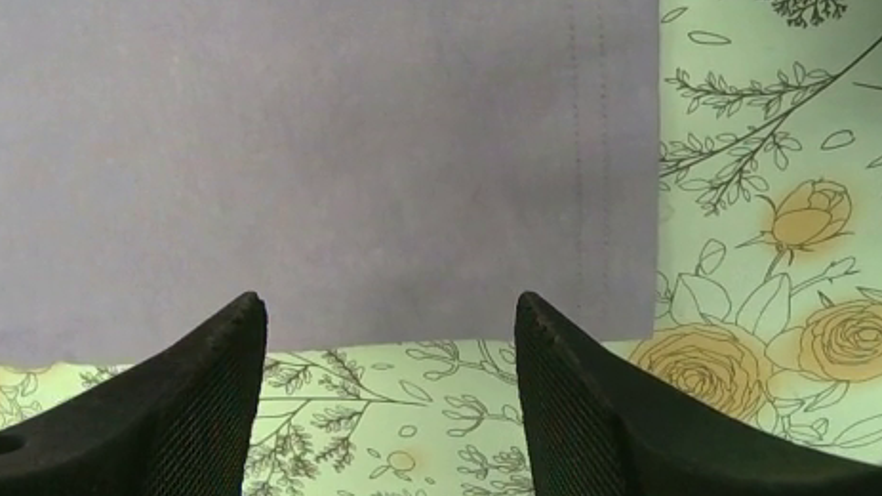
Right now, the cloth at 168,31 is 0.098 m from the gripper tips.
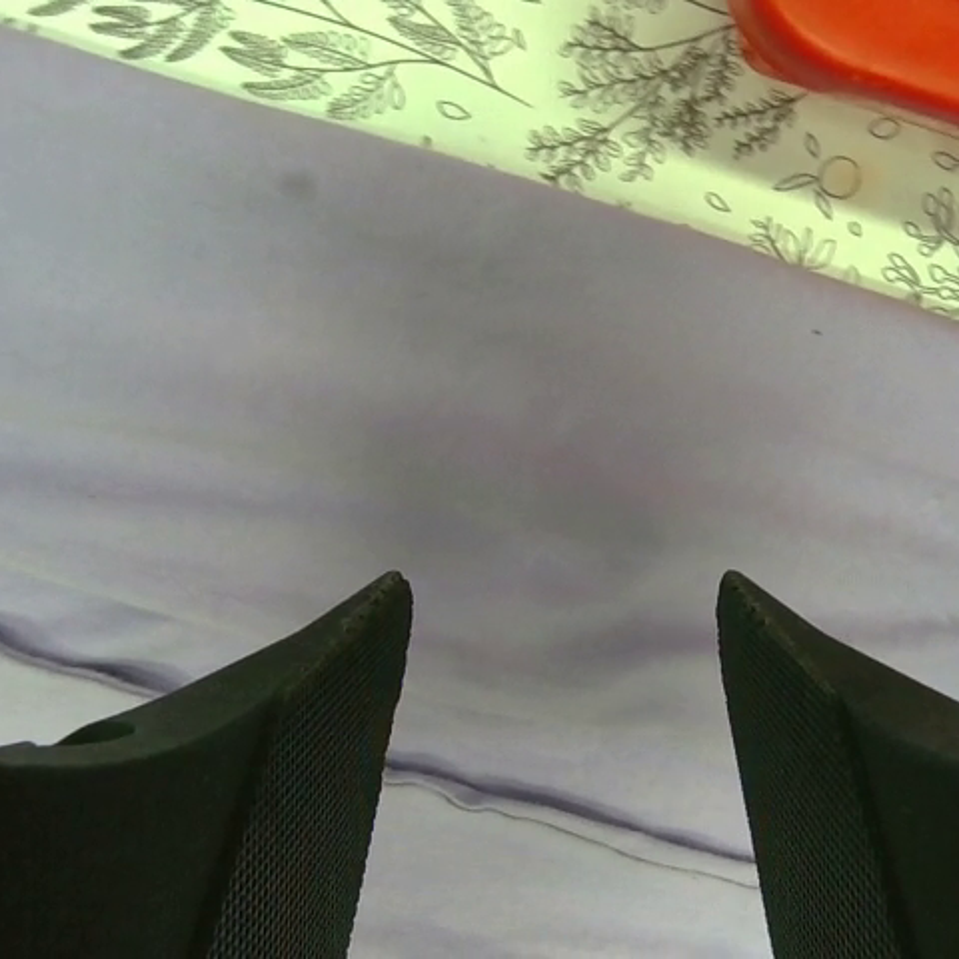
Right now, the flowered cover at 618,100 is 0.105 m from the gripper tips.
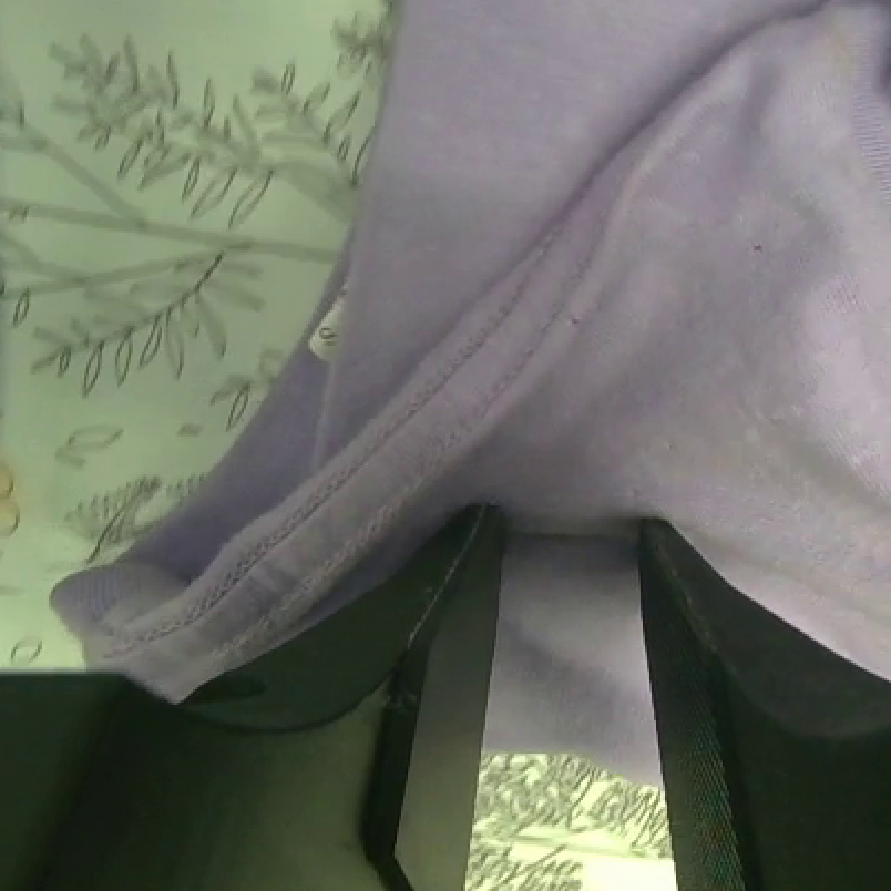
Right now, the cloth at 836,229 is 0.066 m from the gripper tips.
